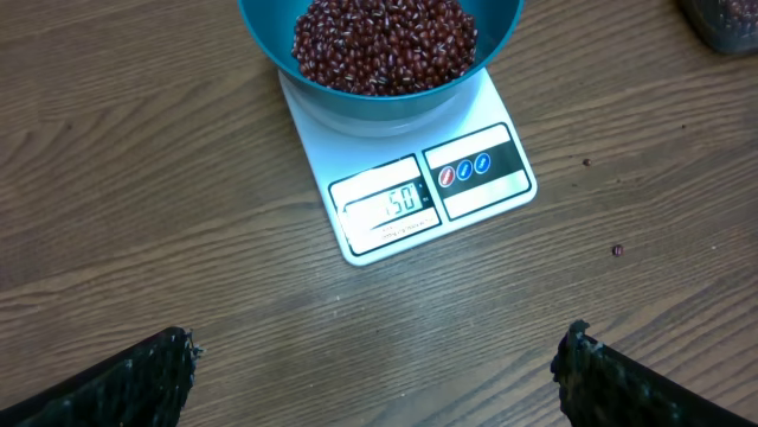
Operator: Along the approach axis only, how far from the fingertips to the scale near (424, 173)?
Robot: 19.4 centimeters along the approach axis.
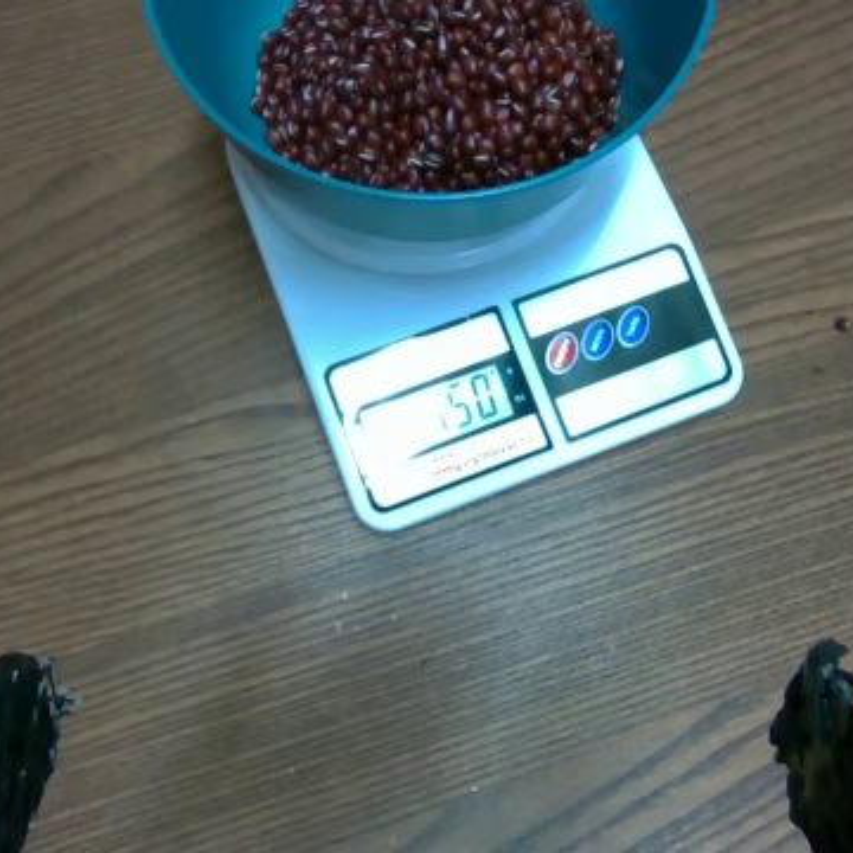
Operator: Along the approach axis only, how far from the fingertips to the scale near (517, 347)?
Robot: 19.4 centimeters along the approach axis.
